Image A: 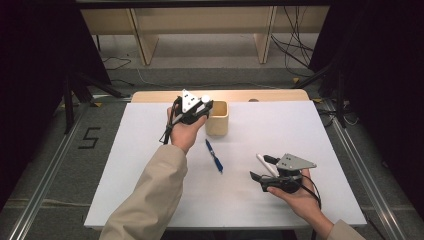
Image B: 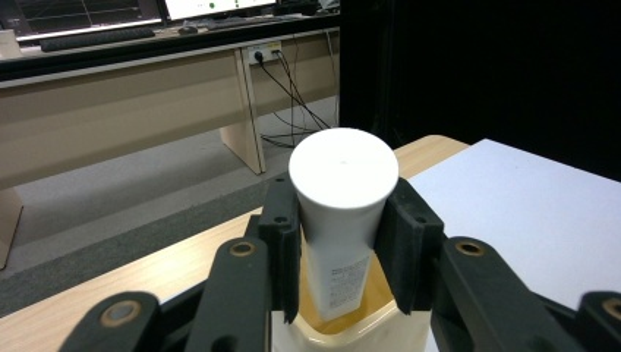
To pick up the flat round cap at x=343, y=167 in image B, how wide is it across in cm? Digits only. 2.9
